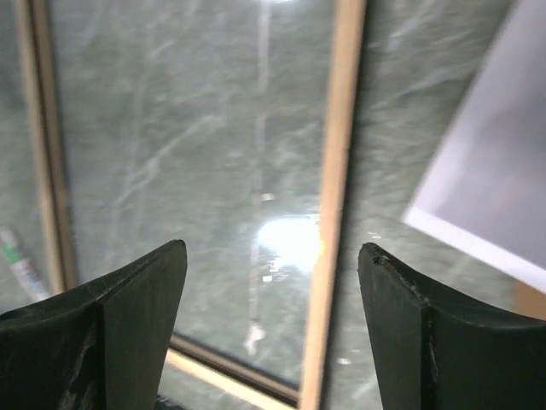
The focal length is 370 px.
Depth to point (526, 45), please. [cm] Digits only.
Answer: 18.8
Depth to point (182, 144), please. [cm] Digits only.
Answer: 31.8
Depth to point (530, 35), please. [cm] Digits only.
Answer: 18.6
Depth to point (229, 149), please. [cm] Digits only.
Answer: 29.6
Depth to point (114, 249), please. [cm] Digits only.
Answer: 39.8
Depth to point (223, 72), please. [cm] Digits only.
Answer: 28.2
